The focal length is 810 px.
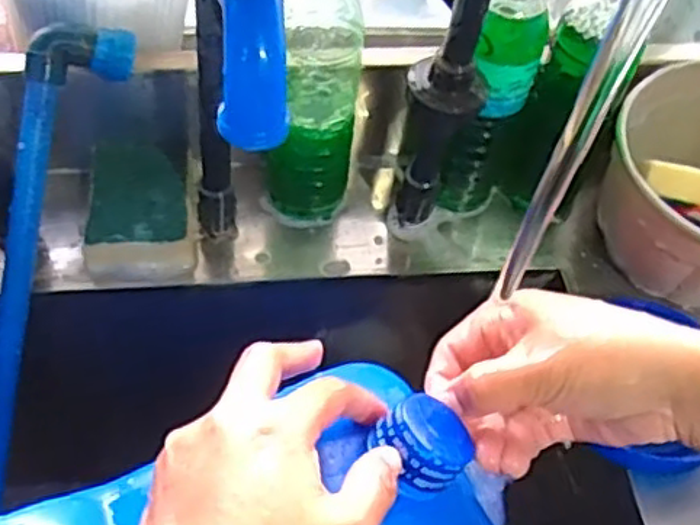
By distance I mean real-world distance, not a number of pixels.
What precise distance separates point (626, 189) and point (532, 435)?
24.5 centimetres

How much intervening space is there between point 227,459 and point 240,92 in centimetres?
14.2

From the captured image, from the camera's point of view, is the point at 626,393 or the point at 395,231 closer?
the point at 626,393

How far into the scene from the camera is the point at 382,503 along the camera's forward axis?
301 mm

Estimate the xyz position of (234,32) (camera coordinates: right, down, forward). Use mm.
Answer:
(-31, -62, 216)

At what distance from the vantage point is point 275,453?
0.972ft

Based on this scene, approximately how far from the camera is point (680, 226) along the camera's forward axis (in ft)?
1.749

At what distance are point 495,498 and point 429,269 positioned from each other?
0.261 metres

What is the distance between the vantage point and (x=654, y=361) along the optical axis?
13.11 inches

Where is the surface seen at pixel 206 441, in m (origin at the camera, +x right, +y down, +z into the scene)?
(-0.055, 0.068, 0.306)

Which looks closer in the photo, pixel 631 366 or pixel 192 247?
pixel 631 366

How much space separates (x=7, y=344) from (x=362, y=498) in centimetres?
35.3

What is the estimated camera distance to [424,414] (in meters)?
0.348

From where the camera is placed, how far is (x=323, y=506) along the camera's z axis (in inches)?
11.24

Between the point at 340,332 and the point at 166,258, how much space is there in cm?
15.8

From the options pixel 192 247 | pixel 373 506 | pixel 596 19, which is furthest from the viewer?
pixel 192 247

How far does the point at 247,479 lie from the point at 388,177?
403mm

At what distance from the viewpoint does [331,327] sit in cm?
65.3

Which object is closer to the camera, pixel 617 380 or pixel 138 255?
pixel 617 380

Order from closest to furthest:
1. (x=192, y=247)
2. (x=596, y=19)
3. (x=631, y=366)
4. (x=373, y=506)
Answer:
(x=373, y=506) → (x=631, y=366) → (x=596, y=19) → (x=192, y=247)

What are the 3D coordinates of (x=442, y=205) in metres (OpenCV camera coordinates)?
(0.073, -0.046, 0.648)

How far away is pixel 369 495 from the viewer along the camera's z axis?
0.298m

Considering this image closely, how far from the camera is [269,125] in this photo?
229 mm
